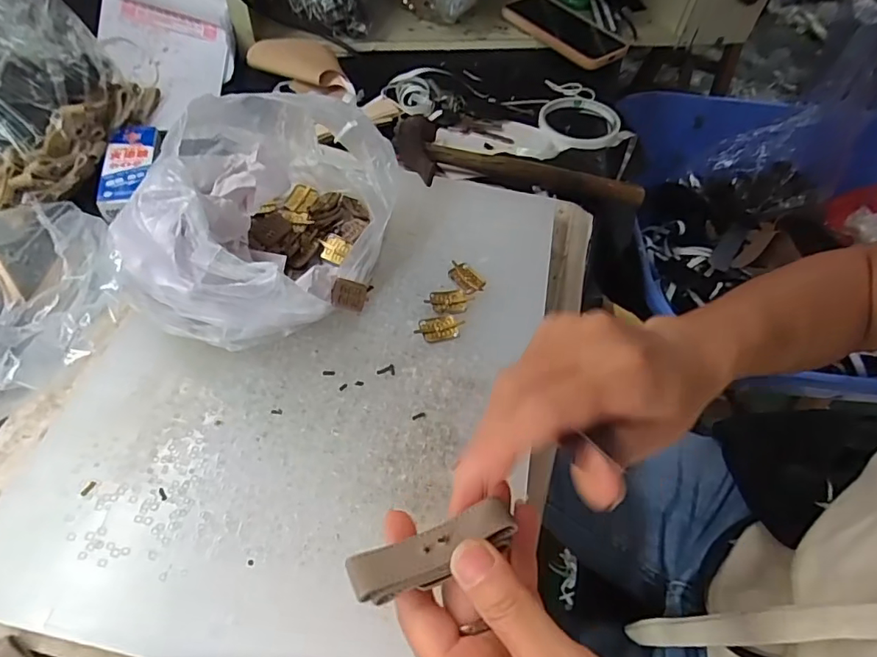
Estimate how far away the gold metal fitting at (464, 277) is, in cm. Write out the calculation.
Opposite edges: (451, 262), (483, 289)
Physical size ~ 2.9 cm
Size in the image = sqrt((483 - 451)**2 + (289 - 262)**2) = 42 px
Focal length ~ 520 px
Depth = focal length * physical size / size in the image = 520 * 2.9 / 42 = 35.9 cm
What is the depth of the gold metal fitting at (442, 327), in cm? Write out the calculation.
Opposite edges: (414, 332), (464, 322)
Physical size ~ 3.3 cm
Size in the image = sqrt((464 - 414)**2 + (332 - 322)**2) = 51 px
Depth = focal length * physical size / size in the image = 520 * 3.3 / 51 = 33.6 cm
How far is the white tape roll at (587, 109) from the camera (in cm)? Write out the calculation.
Opposite edges: (538, 125), (621, 121)
Physical size ~ 9.0 cm
Size in the image = sqrt((621 - 538)**2 + (125 - 121)**2) = 83 px
Depth = focal length * physical size / size in the image = 520 * 9.0 / 83 = 56.4 cm
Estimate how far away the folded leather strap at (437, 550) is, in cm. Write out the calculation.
Opposite edges: (352, 590), (514, 520)
Physical size ~ 7.1 cm
Size in the image = sqrt((514 - 352)**2 + (590 - 520)**2) = 176 px
Depth = focal length * physical size / size in the image = 520 * 7.1 / 176 = 21.0 cm
